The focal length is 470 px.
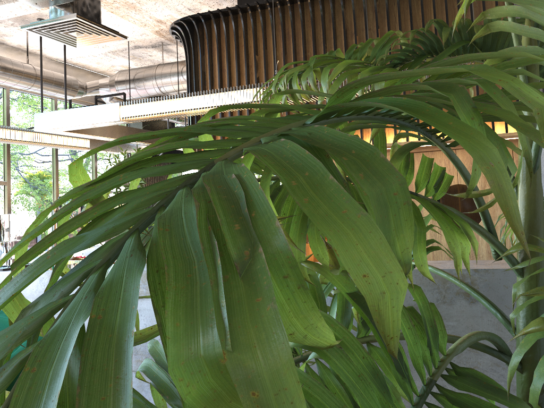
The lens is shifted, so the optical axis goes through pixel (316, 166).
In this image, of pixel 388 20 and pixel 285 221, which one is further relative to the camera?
pixel 388 20

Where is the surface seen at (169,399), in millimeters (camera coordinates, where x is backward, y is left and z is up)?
(-1226, 383, -606)

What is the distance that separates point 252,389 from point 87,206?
1.65 ft

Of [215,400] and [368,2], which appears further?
[368,2]

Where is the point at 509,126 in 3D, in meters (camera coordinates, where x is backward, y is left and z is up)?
(-3.91, -1.59, 0.33)

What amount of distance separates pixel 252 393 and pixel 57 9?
4715 millimetres

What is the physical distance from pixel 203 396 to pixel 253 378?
4 centimetres

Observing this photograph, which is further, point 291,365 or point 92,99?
point 92,99

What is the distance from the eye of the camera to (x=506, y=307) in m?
2.42

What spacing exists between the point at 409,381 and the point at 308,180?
0.70 meters

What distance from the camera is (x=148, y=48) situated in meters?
8.49

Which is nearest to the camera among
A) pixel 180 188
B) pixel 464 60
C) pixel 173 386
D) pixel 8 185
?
pixel 180 188

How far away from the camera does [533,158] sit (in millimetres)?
1379

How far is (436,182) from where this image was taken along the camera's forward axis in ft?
4.49

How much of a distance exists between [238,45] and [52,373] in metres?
4.65

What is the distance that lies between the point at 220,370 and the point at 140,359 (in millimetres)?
3236

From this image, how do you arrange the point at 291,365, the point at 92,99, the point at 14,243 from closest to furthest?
the point at 291,365 → the point at 14,243 → the point at 92,99

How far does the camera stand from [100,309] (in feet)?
1.04

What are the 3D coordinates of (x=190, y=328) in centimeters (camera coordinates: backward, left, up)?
(-27, 7, -9)

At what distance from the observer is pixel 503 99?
565mm

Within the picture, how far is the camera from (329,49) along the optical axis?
14.5 ft

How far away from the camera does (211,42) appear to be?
480 centimetres

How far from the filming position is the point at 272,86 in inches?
77.0
